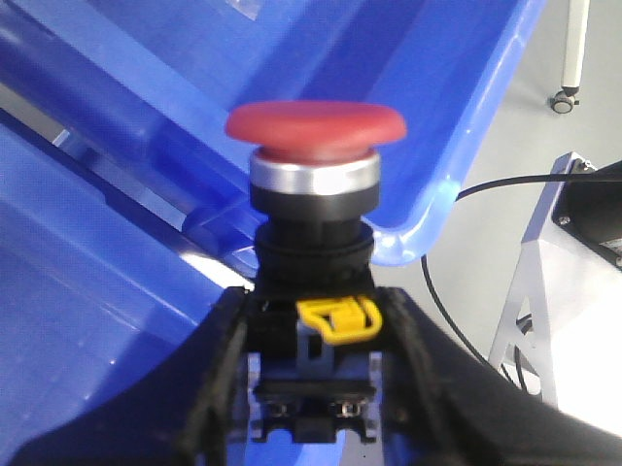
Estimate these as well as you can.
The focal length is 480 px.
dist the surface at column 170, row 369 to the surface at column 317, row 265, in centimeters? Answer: 3.8
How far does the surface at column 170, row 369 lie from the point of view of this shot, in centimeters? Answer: 8.1
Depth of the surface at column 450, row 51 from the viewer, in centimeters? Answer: 29.1
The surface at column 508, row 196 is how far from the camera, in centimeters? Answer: 141.2
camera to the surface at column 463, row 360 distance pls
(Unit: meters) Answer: 0.085
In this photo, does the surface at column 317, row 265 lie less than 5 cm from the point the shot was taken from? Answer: No
